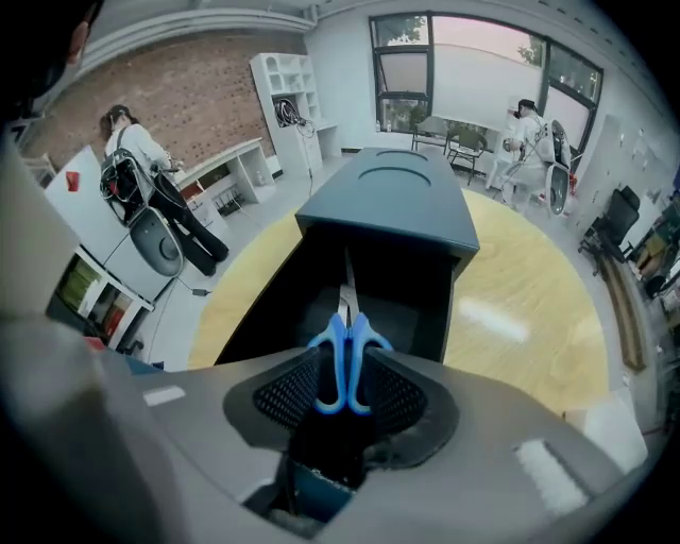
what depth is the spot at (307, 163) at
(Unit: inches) Looks like 77.8 inches.
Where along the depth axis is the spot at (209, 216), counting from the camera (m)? It's about 1.359 meters away.
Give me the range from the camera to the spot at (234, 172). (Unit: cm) 158.0 centimeters from the camera.
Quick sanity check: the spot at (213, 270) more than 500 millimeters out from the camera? yes
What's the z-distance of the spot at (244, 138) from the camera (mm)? Looks like 1640 millimeters.
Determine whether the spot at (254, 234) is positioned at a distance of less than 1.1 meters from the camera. no
